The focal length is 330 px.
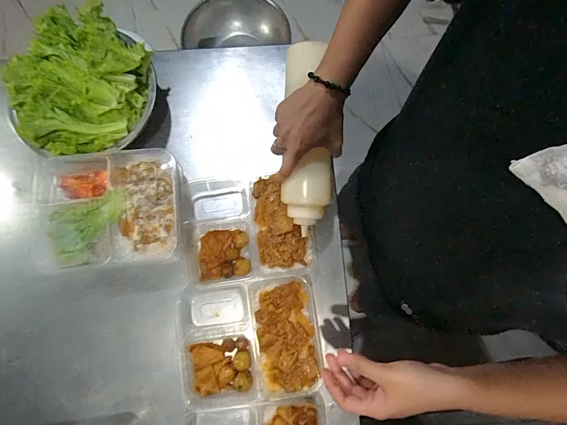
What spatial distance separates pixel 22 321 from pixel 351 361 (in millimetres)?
543

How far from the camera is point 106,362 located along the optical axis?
0.534 meters

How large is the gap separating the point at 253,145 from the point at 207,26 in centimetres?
55.6

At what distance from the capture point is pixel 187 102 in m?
0.627

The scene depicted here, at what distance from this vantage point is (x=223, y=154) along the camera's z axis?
63.4cm

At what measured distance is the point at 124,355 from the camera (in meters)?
0.540

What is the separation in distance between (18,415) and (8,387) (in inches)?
1.90

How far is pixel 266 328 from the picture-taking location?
0.514 meters

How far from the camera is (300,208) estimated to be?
48.8cm

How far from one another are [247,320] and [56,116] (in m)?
0.455

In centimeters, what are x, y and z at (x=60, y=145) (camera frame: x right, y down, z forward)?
(-36.2, -10.9, 53.4)

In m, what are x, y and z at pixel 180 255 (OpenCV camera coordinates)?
(-0.161, 0.067, 0.513)

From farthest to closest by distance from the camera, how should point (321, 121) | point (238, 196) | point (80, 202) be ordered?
point (238, 196)
point (80, 202)
point (321, 121)

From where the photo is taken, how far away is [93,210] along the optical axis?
49.8 cm

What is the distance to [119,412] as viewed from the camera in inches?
20.44

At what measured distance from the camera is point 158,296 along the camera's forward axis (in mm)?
564

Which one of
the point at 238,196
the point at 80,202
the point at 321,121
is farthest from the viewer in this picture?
the point at 238,196

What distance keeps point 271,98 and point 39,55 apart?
386mm

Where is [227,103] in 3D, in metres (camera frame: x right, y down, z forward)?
(-0.110, -0.213, 0.640)

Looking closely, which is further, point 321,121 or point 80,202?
point 80,202

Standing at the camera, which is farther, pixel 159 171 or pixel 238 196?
pixel 238 196

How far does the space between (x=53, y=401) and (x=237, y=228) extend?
0.389 meters
